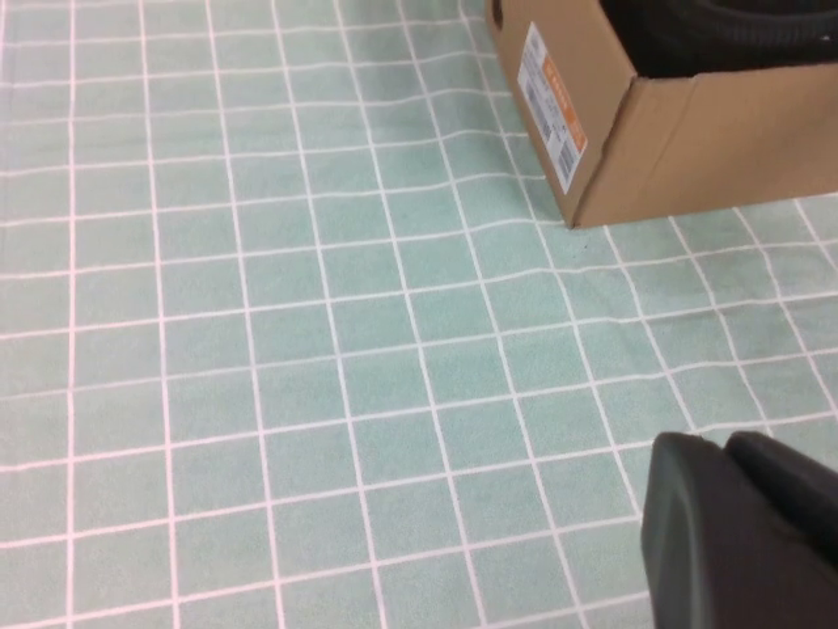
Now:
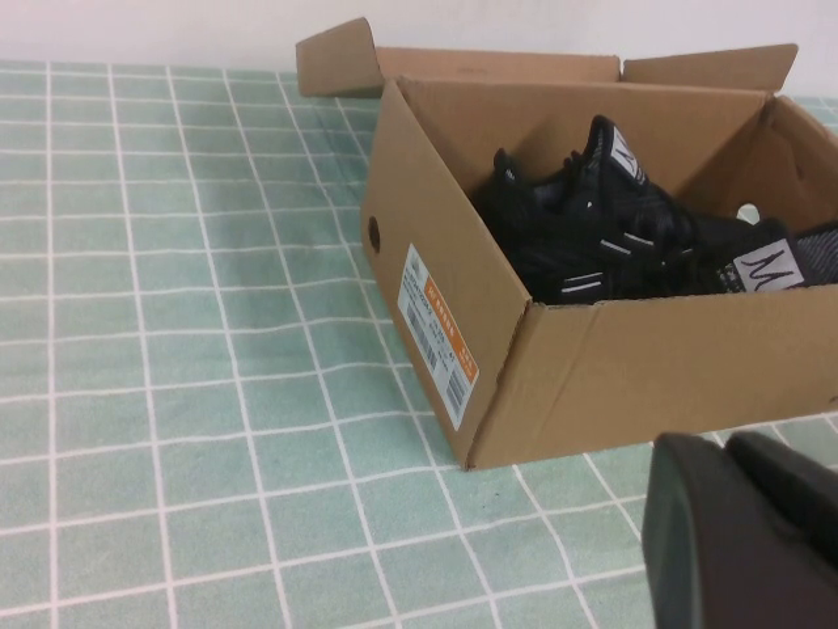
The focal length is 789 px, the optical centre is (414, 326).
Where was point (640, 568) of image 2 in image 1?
[704, 309]
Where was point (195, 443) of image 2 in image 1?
[340, 197]
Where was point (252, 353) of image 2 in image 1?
[382, 123]
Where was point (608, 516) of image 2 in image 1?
[680, 268]
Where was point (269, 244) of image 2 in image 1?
[395, 20]
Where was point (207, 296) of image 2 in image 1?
[343, 71]
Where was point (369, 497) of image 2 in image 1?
[480, 243]
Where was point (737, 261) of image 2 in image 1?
out of view
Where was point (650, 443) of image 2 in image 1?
[733, 209]
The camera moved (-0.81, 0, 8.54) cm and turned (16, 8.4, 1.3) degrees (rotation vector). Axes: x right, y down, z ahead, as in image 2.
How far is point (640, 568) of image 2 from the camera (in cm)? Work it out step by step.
Match in image 1: (704, 309)
Lens distortion: small
Without the rotation = (704, 309) rotated by (-16, -8.4, -1.3) degrees = (587, 525)
Disparity in x = 587 - 640 = -53 px
Pixels from centre = 587 - 414 = 173 px
Depth = (focal length * move right - pixels from centre * move ahead) / disparity = (789 * (-0.81) - 173 * 8.54) / (-53) = (-639.09 - 1477.42) / (-53) = -2116.51 / (-53) = 39.9 cm
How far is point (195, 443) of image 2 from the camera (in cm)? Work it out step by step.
Match in image 1: (340, 197)
Lens distortion: small
Without the rotation = (340, 197) rotated by (-16, -8.4, -1.3) degrees = (220, 422)
Disparity in x = 220 - 195 = 25 px
Pixels from centre = 220 - 414 = -194 px
Depth = (focal length * move right - pixels from centre * move ahead) / disparity = (789 * (-0.81) - (-194) * 8.54) / 25 = (-639.09 - (-1656.76)) / 25 = 1017.67 / 25 = 40.7 cm
